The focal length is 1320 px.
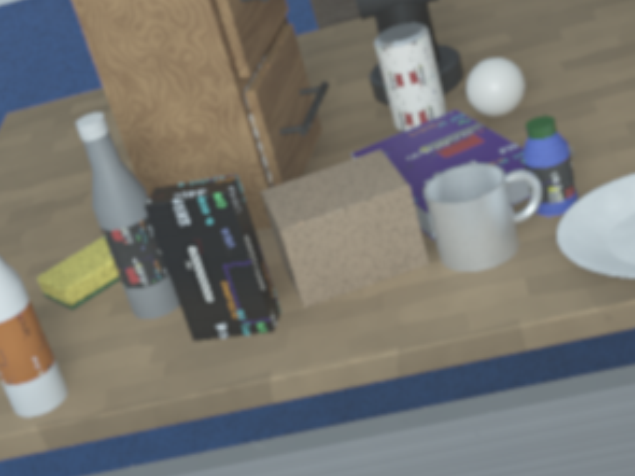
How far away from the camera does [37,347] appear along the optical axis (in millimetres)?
1308

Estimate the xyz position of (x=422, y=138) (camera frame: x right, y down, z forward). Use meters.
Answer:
(0.123, -0.116, 1.585)

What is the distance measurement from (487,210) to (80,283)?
0.482 metres

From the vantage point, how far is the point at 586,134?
1561 millimetres

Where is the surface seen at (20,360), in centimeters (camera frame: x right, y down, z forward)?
(-29.7, 12.2, 130.0)

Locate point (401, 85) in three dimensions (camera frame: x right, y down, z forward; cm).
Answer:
(10.2, -18.8, 165.8)

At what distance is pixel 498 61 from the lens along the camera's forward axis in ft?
5.376

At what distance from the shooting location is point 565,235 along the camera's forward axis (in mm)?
1336

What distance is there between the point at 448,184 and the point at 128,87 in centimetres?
38.6

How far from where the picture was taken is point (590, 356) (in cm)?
245.9

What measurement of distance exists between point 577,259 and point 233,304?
34.0 centimetres

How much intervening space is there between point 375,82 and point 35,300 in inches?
21.51

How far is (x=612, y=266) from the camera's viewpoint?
1.279 metres

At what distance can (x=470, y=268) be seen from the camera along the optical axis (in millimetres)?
1358

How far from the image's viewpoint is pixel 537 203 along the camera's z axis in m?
1.385

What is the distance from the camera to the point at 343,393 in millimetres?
2554

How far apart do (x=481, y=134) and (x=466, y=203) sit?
0.823ft
